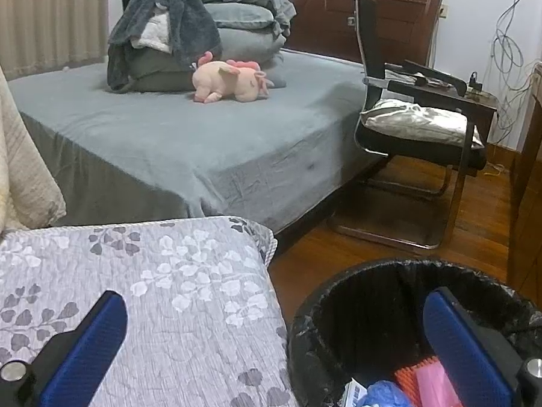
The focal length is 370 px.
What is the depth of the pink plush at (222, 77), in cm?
144.5
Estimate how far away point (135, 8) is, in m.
1.374
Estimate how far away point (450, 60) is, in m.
2.178
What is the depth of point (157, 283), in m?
0.459
